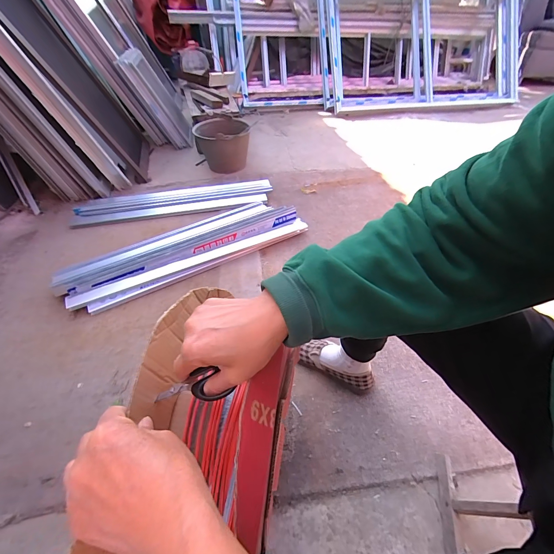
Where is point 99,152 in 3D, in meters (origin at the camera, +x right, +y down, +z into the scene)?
(-0.861, -0.604, 1.453)

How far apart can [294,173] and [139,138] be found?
1081 millimetres

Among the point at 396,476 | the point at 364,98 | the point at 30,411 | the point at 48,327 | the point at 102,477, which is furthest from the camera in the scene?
the point at 364,98

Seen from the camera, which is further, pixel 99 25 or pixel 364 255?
pixel 99 25

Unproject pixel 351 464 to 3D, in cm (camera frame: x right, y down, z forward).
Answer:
(16.3, 41.0, 65.5)

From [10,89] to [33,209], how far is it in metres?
0.487

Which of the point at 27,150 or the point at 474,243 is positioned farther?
the point at 27,150

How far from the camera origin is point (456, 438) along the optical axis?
69.1 cm

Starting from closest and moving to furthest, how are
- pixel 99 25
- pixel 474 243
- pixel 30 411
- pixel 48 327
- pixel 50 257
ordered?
pixel 474 243
pixel 30 411
pixel 48 327
pixel 50 257
pixel 99 25

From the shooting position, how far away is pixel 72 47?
169.0 centimetres

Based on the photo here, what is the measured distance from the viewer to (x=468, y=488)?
24.58 inches

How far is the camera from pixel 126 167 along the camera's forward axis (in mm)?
1570

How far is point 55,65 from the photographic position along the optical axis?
1.339 m

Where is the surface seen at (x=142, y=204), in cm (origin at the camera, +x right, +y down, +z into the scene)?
(-62.9, -34.0, 139.3)

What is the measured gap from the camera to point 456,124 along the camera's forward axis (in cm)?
216.1

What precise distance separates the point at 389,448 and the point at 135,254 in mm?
977

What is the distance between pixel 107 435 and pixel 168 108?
2.329m

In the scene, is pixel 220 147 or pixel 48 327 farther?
pixel 220 147

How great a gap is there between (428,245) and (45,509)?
0.852 meters

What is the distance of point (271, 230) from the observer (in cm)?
119.6

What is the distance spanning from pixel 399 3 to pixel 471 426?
2658mm

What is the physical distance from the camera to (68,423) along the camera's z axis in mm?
725

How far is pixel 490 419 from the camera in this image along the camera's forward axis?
446mm
